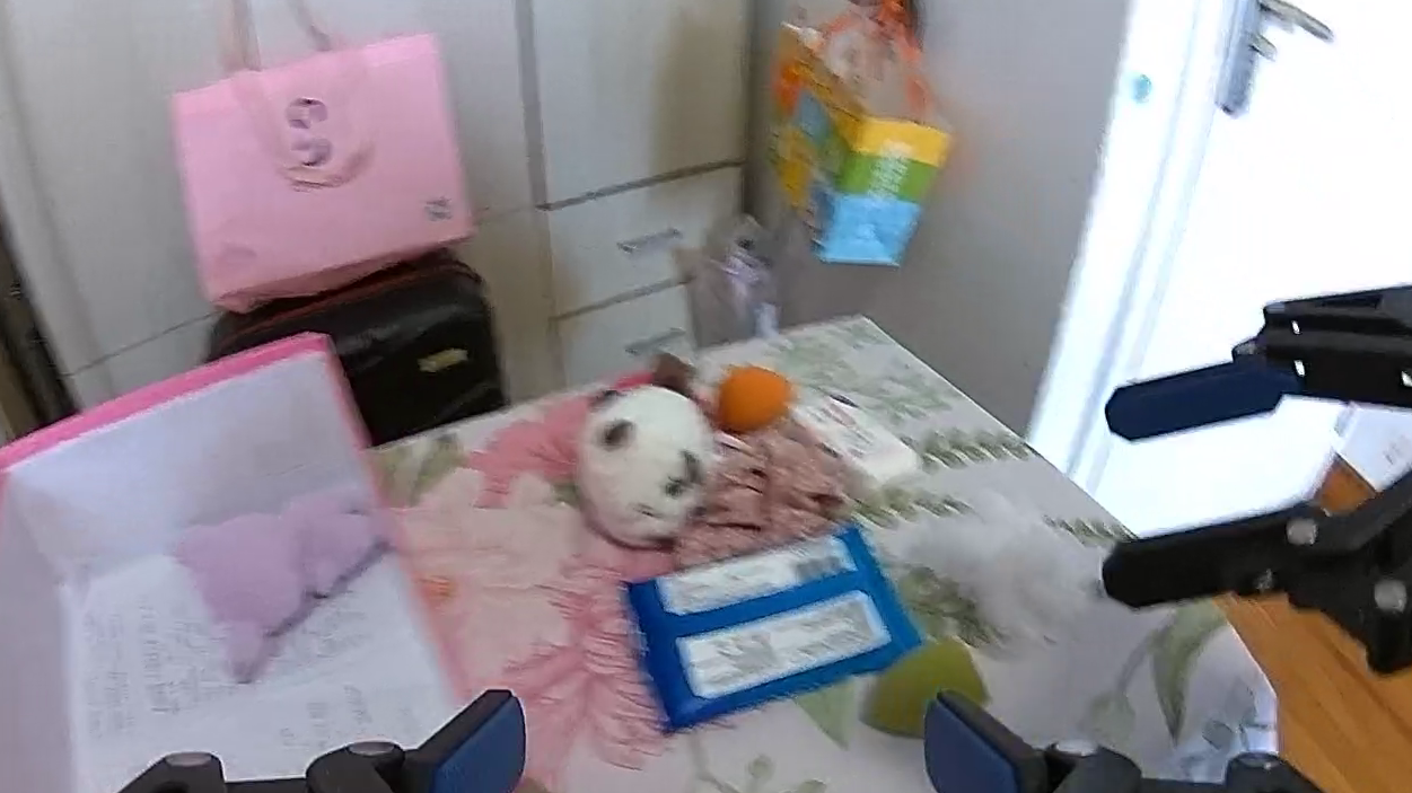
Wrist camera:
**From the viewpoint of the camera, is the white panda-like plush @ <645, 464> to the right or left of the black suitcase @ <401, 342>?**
right

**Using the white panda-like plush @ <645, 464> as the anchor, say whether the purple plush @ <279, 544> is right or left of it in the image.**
left

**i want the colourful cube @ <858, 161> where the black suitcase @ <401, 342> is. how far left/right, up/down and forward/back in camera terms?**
left 19.7 inches, down 7.4 inches, forward 1.4 inches

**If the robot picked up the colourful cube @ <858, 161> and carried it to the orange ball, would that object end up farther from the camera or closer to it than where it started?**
closer

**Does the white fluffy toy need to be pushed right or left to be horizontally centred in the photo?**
left

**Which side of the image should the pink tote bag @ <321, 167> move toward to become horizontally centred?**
right

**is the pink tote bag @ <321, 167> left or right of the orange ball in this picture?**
left

